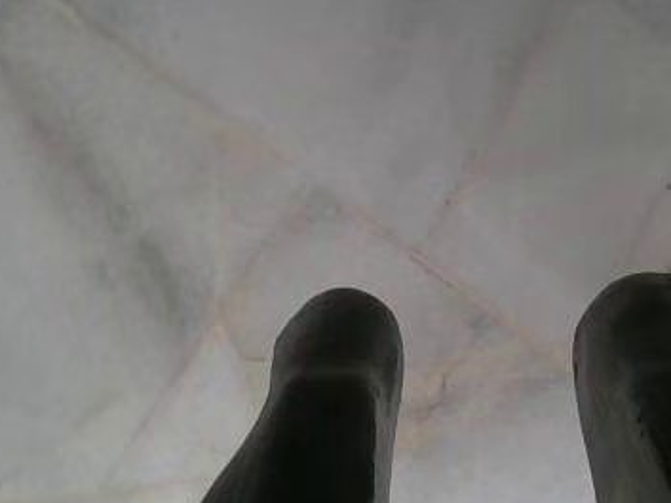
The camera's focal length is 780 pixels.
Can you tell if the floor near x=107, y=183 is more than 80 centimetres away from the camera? no
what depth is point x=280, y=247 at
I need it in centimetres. 60.6 centimetres.
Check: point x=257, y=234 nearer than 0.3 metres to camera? no
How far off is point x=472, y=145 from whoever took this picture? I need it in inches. I'd estimate 22.3 inches.
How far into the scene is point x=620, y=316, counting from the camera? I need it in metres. 0.086 metres, roughly.
